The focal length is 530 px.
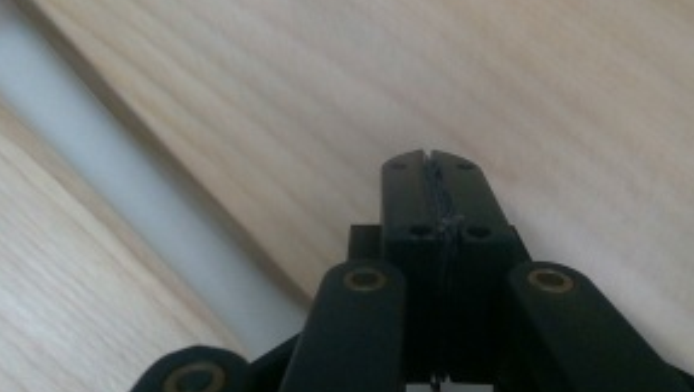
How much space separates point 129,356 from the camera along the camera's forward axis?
12.3 centimetres

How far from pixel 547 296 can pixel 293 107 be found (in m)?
0.09

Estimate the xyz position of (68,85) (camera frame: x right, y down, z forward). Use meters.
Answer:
(-0.070, -0.028, 0.135)

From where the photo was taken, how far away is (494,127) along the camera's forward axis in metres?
0.14

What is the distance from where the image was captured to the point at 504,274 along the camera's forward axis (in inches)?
3.01

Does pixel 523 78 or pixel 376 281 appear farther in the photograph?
pixel 523 78

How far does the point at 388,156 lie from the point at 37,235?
3.39 inches

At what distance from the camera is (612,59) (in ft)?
0.49

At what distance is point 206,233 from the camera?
12.8cm

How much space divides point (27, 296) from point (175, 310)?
3.3 cm

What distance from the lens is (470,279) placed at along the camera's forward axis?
0.08 meters

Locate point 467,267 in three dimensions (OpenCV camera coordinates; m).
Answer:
(0.018, 0.010, 0.077)

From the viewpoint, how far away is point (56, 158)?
5.16 inches

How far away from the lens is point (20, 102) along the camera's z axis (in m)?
0.13

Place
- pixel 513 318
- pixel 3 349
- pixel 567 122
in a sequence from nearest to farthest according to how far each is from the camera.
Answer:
pixel 513 318
pixel 3 349
pixel 567 122

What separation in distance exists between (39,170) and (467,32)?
117 millimetres

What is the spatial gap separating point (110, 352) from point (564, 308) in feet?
0.33

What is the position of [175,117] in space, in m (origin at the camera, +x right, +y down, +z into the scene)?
(-0.043, -0.020, 0.135)

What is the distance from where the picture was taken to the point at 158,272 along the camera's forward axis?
12.7 cm

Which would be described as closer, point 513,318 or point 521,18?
point 513,318

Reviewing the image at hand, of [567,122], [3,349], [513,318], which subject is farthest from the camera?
[567,122]

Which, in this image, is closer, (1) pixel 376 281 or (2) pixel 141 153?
(1) pixel 376 281
